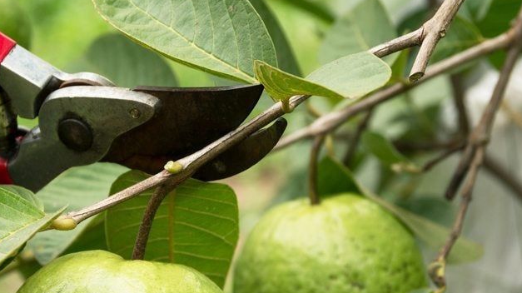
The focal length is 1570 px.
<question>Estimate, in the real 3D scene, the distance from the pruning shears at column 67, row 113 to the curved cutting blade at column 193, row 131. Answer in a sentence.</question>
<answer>The straight-line distance between the pruning shears at column 67, row 113 and the curved cutting blade at column 193, row 131 is 0.055 meters.</answer>
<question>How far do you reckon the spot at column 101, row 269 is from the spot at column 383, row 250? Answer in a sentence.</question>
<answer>Taking depth into account, the spot at column 101, row 269 and the spot at column 383, row 250 are 0.167 meters apart.</answer>
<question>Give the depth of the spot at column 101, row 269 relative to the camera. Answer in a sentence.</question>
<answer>The spot at column 101, row 269 appears at a camera distance of 0.565 meters.</answer>
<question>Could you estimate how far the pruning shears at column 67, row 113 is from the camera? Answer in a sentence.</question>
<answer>The pruning shears at column 67, row 113 is at a depth of 0.629 meters.</answer>
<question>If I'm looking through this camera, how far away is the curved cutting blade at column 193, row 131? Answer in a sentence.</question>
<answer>In camera coordinates, the curved cutting blade at column 193, row 131 has a depth of 0.606 meters.</answer>
